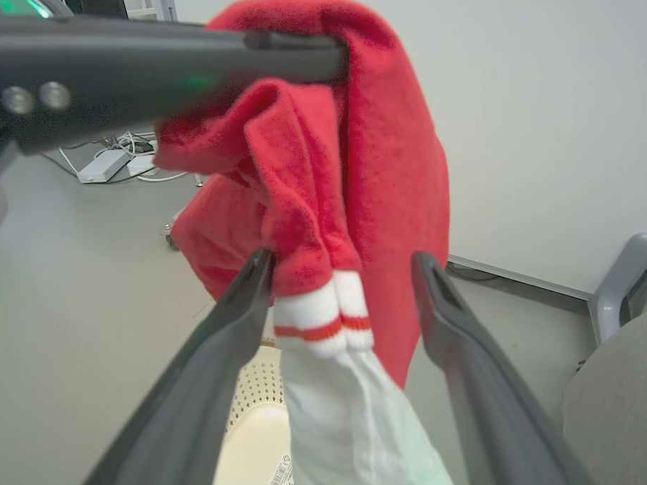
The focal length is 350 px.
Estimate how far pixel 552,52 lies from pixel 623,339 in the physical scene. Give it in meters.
0.403
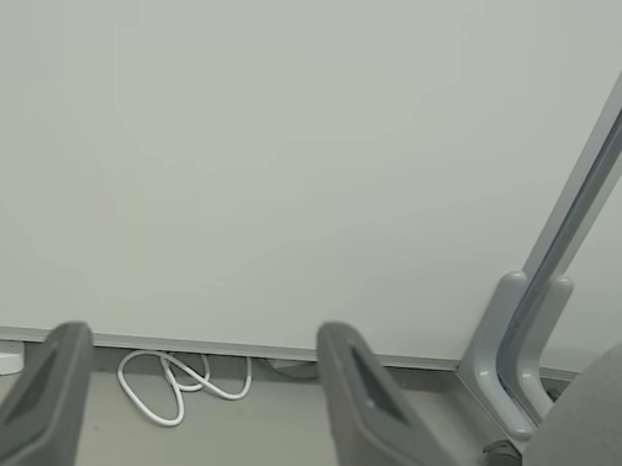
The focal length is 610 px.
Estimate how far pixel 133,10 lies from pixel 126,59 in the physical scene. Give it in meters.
0.049
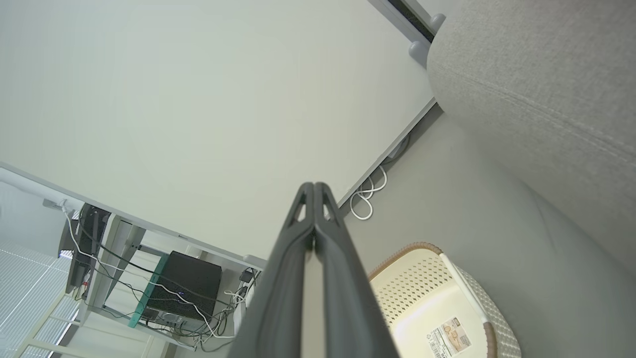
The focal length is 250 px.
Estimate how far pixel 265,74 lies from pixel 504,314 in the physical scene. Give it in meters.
0.733
